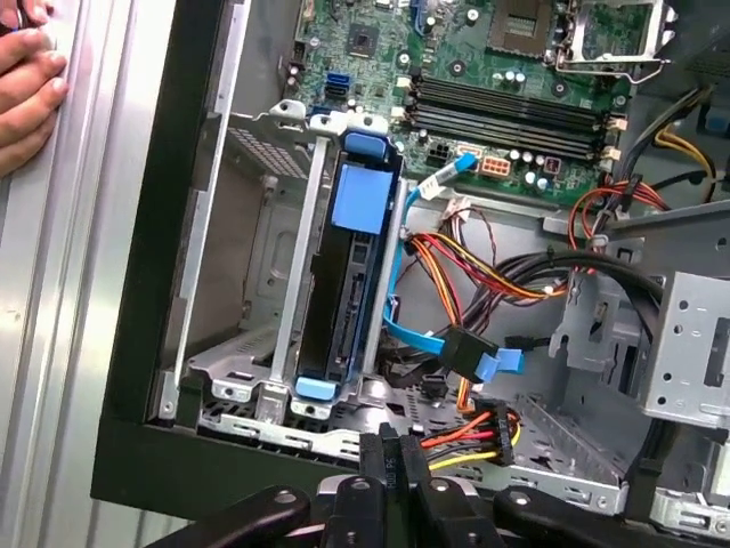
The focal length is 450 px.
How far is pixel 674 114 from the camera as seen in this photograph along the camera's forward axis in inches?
11.96

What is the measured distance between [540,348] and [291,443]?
229 mm

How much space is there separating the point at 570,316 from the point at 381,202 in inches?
6.51

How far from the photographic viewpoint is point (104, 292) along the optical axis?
14.16 inches

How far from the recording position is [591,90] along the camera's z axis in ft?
1.057

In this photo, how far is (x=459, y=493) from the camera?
0.105 m

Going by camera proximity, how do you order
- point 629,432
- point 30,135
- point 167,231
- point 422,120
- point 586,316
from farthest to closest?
point 30,135
point 422,120
point 586,316
point 629,432
point 167,231

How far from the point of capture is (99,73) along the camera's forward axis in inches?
13.92

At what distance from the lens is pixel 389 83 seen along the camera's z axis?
0.327 m

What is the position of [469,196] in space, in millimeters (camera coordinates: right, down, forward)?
(78, -62, 337)

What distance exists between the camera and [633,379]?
32.4 centimetres

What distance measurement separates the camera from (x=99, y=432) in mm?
181

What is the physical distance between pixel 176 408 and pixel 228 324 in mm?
125

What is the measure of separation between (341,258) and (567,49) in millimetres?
249

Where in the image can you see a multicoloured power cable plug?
(485, 432)

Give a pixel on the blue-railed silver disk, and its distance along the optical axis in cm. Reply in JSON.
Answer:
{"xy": [348, 292], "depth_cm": 19.7}

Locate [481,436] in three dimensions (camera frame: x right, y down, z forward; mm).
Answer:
(44, 59, 170)

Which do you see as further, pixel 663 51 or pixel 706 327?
pixel 663 51

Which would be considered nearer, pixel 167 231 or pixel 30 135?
pixel 167 231
